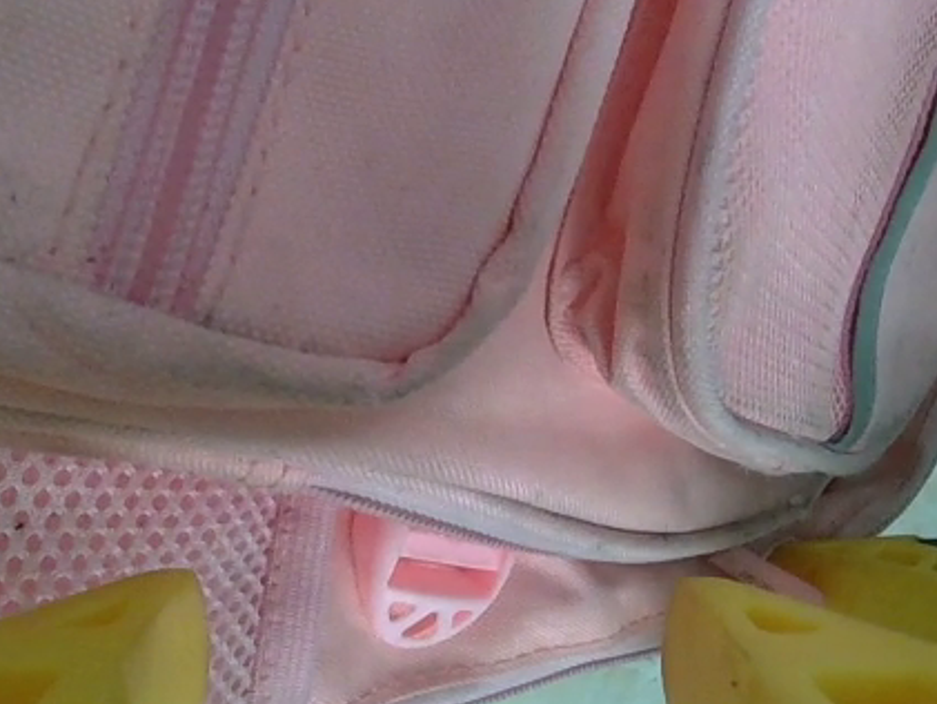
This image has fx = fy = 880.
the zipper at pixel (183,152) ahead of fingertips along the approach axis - 0.015 meters
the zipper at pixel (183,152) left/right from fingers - left: 0.025 meters
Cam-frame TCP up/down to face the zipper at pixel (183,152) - up
